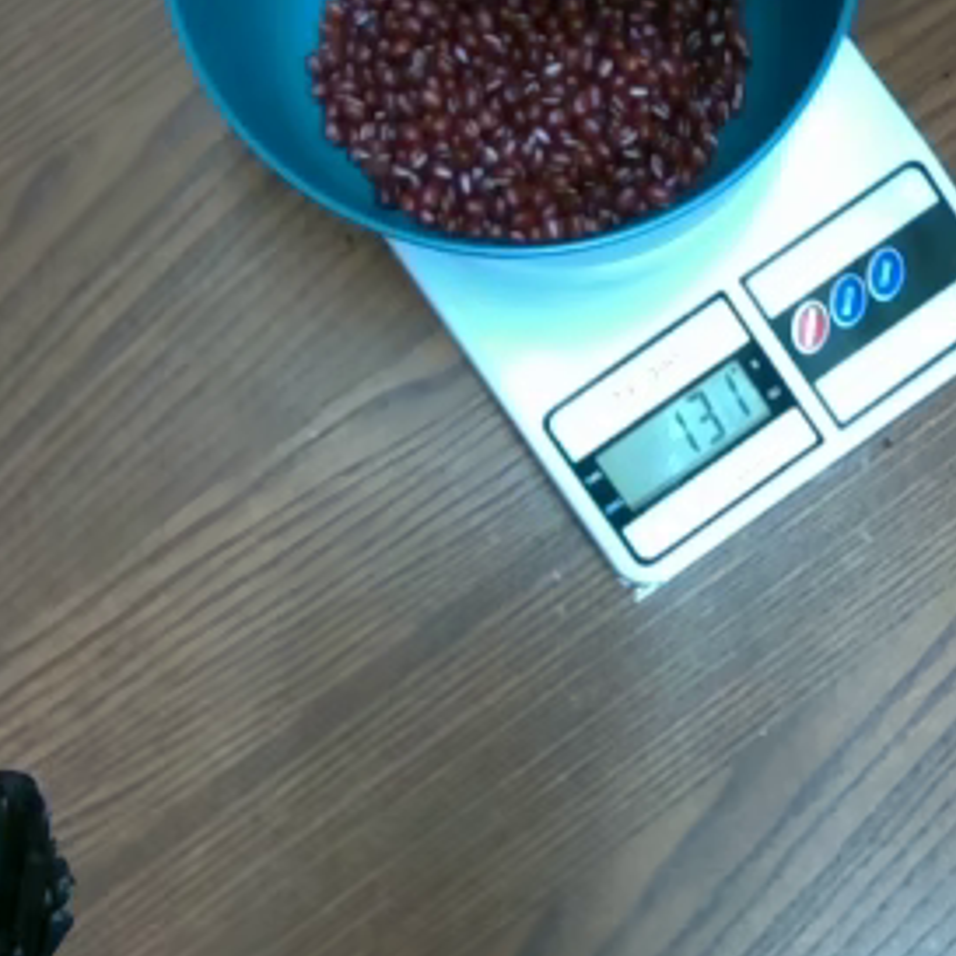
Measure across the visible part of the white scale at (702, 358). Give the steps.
Physical size ≈ 15.3 cm
Opposite edges: (517, 424), (925, 145)
Size in pixels = sqrt((925 - 517)^2 + (424 - 145)^2) = 494 px
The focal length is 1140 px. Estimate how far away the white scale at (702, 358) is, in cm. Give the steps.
Distance = focal length * physical size / size in pixels = 1140 * 15.3 / 494 = 35.3 cm
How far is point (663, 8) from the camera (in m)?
0.32
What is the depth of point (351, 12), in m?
0.32
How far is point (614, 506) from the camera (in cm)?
34.3
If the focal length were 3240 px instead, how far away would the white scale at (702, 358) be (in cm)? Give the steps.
Distance = focal length * physical size / size in pixels = 3240 * 15.3 / 494 = 100.3 cm
